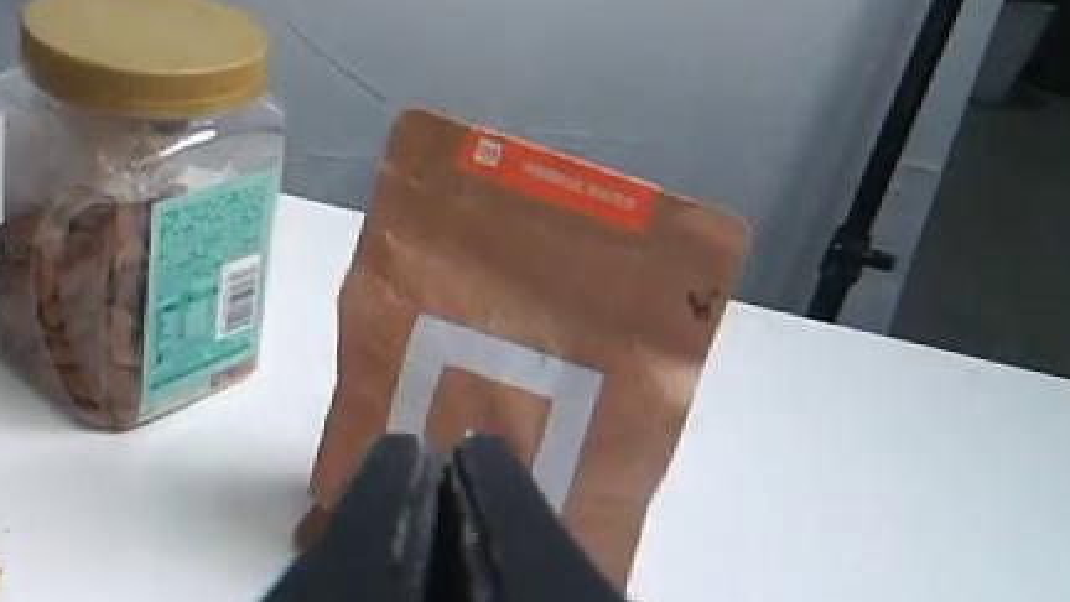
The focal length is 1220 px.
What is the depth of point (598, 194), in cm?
40.7
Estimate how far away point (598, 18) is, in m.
0.921
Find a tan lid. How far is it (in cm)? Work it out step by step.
Pixel: (115, 48)
Endpoints: (20, 40), (265, 62)
Span in pixels = sqrt((265 - 20)**2 + (62 - 40)**2) = 246 px
Actual span ~ 9.2 cm
Depth = focal length * actual span / span in pixels = 1220 * 9.2 / 246 = 45.6 cm
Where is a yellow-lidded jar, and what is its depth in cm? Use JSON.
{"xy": [137, 120], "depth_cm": 46.5}
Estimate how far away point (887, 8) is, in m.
0.882
